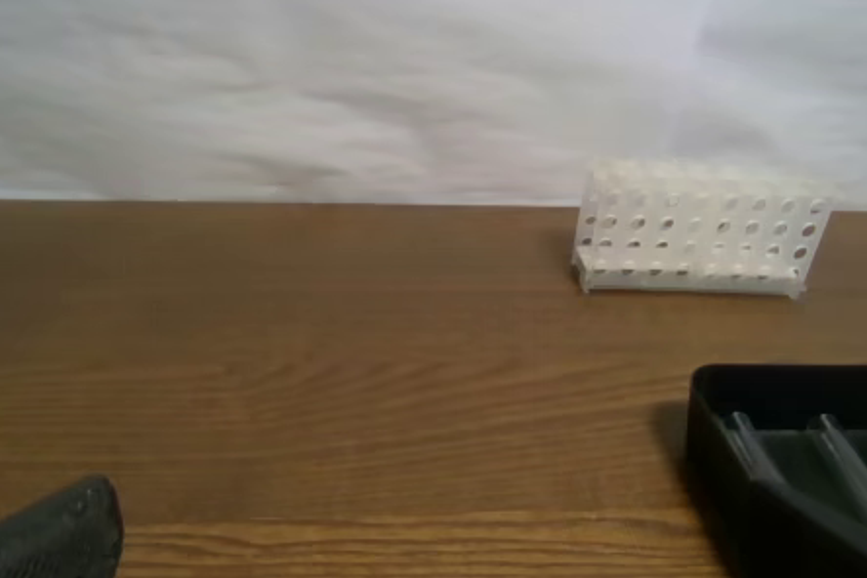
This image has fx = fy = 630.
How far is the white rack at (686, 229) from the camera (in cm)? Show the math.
True size: about 17.8 cm
Edges: (579, 224), (817, 242)
Size in the image = sqrt((817 - 579)^2 + (242 - 224)^2) = 239 px
Distance from the camera = focal length * true size / size in the image = 630 * 17.8 / 239 = 46.9 cm
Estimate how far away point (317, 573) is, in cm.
27.9
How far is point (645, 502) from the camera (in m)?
0.320
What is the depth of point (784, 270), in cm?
48.5
